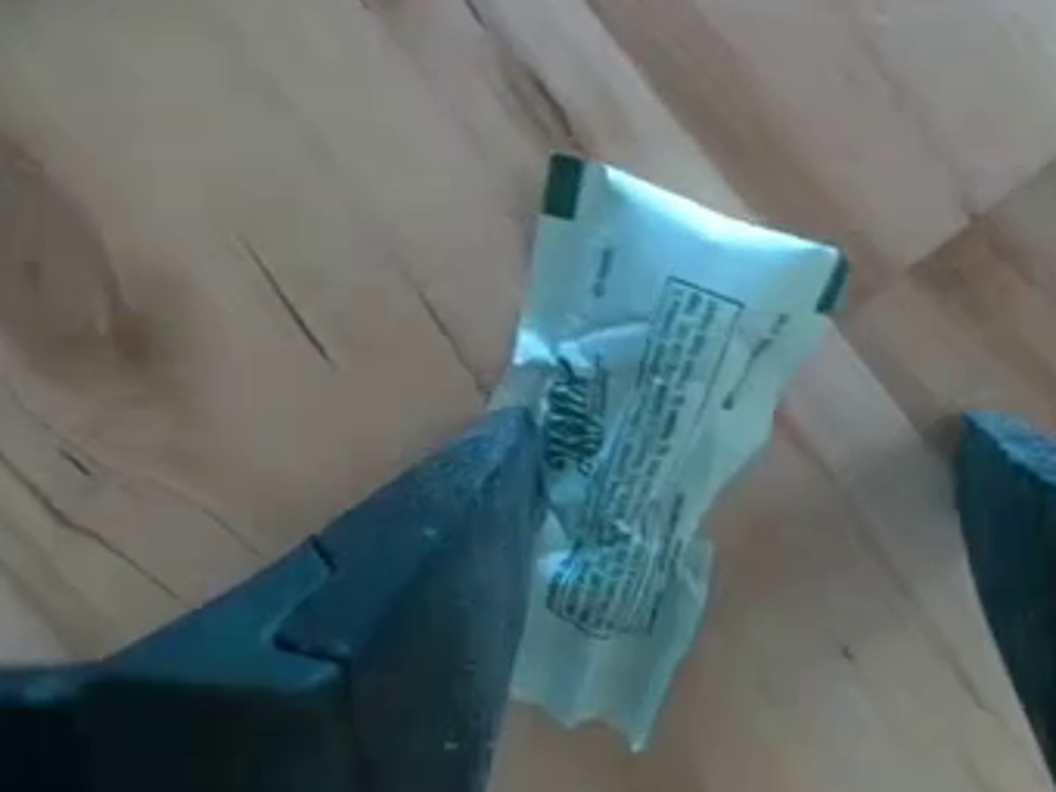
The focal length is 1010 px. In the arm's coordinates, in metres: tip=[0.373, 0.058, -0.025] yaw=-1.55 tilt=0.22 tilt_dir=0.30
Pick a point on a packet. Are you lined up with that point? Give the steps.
Packet: pixel (656, 436)
Going straight down, the gripper lands at: (759, 448)
Gap right in the image ≈ -0.010 m
Gap up in the image ≈ 0.006 m
Image right, in the arm's axes = (cos(yaw), sin(yaw)) = (cos(-1.55), sin(-1.55)) = (0.021, -1.000)
Image up, in the arm's axes = (-sin(yaw), cos(yaw)) = (1.000, 0.021)
Move = gap right × image right + gap up × image up = -0.010 × (0.021, -1.000) + 0.006 × (1.000, 0.021) = (0.006, 0.010) m
Goal = tip + move = (0.373, 0.058) + (0.006, 0.010) = (0.379, 0.068) m
Distance to move = √(0.006² + 0.010²) = 0.012 m
Lined up (within 0.02 m)? 0.012 < 0.02, so yes
